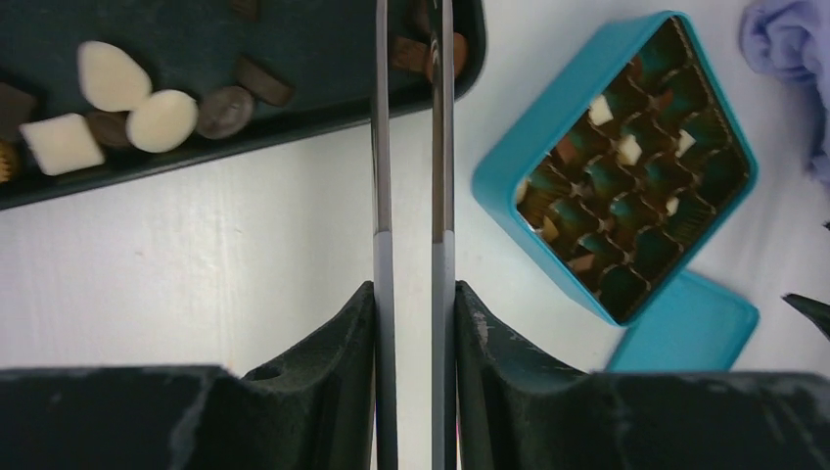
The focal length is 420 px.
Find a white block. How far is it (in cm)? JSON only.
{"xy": [59, 136], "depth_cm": 22.0}
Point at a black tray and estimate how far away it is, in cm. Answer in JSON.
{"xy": [182, 36], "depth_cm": 24.0}
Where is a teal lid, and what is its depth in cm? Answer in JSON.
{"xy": [690, 333], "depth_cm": 47.2}
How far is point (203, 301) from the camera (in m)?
0.288
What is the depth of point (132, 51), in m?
0.235
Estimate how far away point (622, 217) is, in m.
0.342
